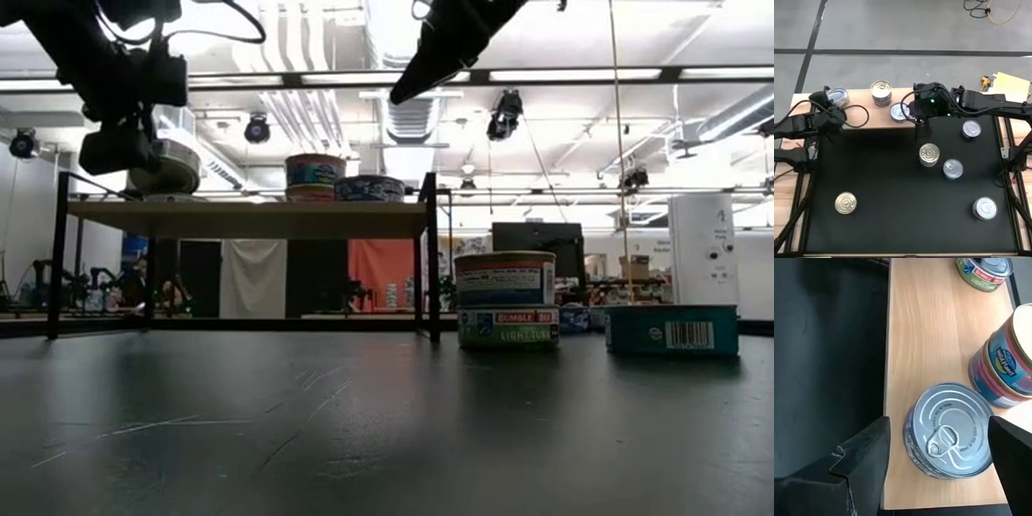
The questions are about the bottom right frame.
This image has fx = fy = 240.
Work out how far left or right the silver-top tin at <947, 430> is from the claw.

11mm to the right.

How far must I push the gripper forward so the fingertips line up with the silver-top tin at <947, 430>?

Close to 85mm.

